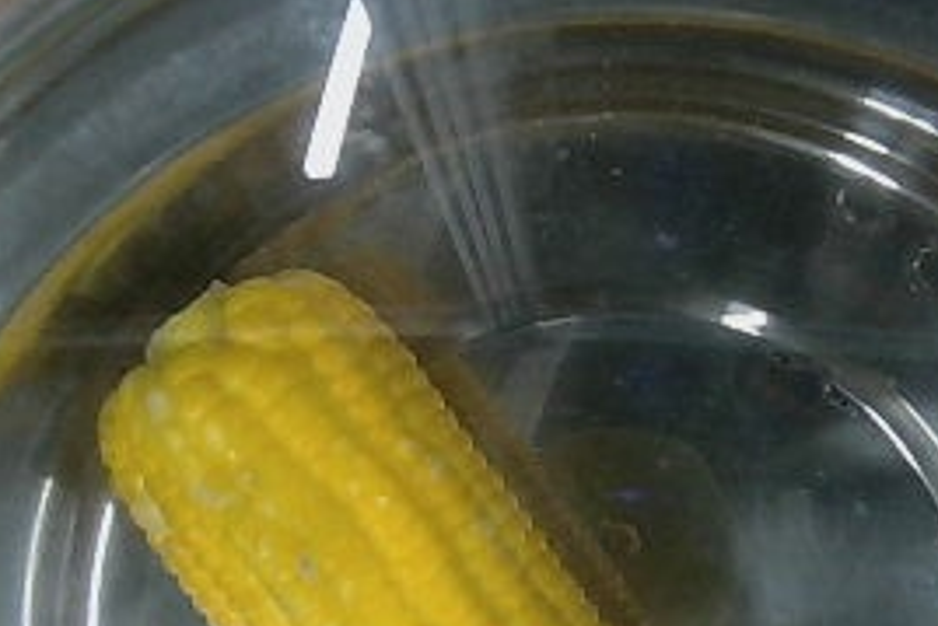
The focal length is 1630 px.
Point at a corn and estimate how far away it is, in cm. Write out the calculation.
Location: (288, 456)
Opposite edges: (203, 615), (460, 427)
Apparent size = √((460 − 203)² + (615 − 427)²) = 318 px
Physical size ≈ 5.0 cm
Distance from the camera = focal length × physical size ÷ apparent size = 1630 × 5.0 ÷ 318 = 25.6 cm
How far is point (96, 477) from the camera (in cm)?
24.9
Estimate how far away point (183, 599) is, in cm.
26.6
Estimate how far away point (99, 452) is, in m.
0.247
